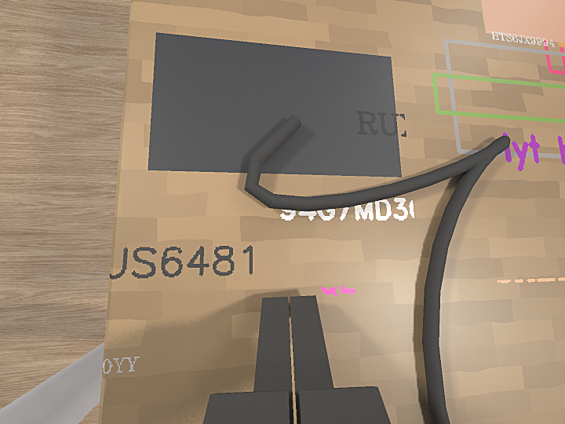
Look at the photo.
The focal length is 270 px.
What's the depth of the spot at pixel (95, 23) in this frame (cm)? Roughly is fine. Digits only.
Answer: 105
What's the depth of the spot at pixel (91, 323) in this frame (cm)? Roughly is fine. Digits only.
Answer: 89
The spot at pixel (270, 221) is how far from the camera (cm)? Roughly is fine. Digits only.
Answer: 12
